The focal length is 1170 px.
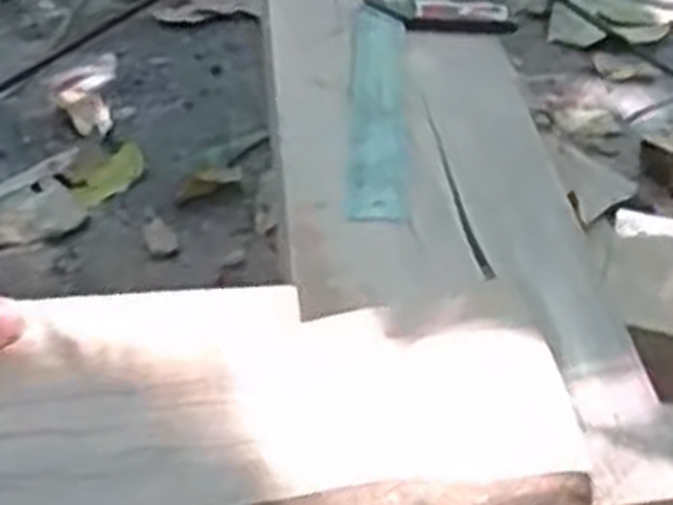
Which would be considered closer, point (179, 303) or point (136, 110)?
point (179, 303)

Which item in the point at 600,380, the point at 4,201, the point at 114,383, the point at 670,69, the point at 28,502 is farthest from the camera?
the point at 670,69

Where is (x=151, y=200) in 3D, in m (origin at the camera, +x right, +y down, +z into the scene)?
(-0.207, -0.058, 1.317)

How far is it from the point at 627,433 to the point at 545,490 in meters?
0.159

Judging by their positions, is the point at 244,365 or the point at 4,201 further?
the point at 4,201

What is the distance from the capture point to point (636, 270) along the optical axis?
37.87 inches

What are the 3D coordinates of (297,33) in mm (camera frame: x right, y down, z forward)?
(-29, -167, 897)

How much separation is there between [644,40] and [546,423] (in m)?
1.388

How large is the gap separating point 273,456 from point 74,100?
3.676ft

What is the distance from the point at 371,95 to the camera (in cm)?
81.1

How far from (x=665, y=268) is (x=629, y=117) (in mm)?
592

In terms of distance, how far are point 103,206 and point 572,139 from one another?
572mm

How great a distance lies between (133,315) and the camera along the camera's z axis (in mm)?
468

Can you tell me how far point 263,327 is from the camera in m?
0.464

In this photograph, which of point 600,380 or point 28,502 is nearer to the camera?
point 28,502

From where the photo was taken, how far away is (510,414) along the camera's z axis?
0.423m

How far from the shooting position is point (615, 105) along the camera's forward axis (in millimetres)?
1538

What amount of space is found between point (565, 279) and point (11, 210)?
76.9cm

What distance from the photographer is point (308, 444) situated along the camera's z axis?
0.413 metres

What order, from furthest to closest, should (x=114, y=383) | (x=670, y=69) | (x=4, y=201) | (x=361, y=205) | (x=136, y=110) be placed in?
(x=670, y=69), (x=136, y=110), (x=4, y=201), (x=361, y=205), (x=114, y=383)

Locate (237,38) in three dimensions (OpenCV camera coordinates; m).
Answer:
(-0.140, -0.303, 1.670)

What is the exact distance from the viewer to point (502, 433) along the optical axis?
0.415 m

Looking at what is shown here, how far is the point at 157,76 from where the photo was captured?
61.61 inches
